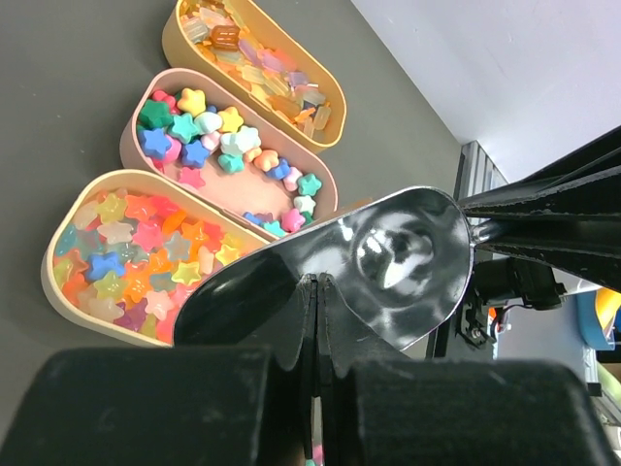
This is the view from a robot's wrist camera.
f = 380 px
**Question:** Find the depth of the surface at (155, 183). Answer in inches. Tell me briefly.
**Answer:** Around 10.2 inches.

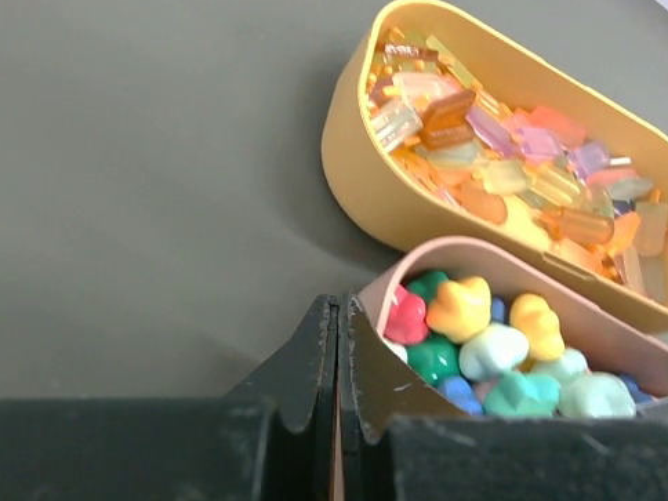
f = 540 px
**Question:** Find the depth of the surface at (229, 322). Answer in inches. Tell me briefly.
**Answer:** Around 7.0 inches.

